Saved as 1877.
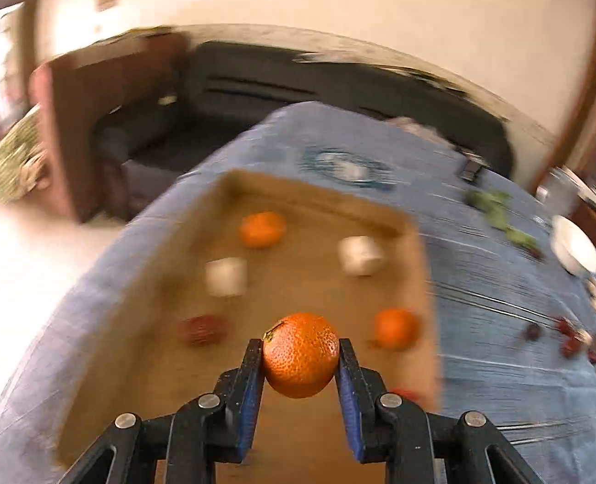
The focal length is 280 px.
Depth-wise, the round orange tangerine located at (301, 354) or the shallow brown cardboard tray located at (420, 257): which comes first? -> The round orange tangerine is closer.
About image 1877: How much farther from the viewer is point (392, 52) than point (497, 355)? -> Close to 984mm.
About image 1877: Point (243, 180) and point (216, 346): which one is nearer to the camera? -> That's point (216, 346).
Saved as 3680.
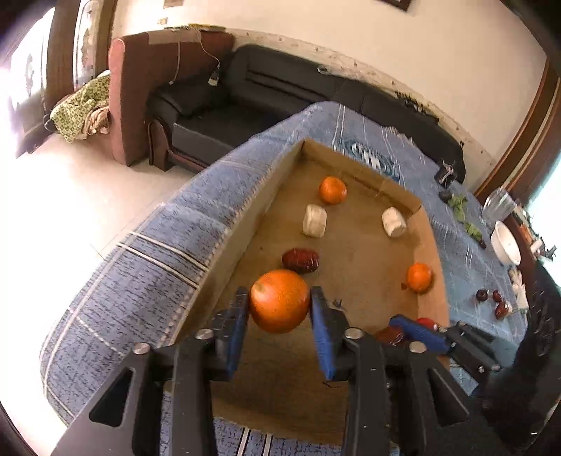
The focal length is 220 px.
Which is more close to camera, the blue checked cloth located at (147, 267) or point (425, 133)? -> The blue checked cloth located at (147, 267) is closest.
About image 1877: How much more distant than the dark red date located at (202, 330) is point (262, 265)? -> 69mm, approximately.
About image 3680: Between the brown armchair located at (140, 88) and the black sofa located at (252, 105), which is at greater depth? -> the black sofa
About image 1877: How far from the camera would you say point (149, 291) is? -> It's 182mm away.
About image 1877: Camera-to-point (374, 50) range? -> Around 1221mm.
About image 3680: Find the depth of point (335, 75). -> The depth is 1037mm.
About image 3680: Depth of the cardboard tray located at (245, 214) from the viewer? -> 157mm or so.
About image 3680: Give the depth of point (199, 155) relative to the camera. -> Maybe 1041mm.
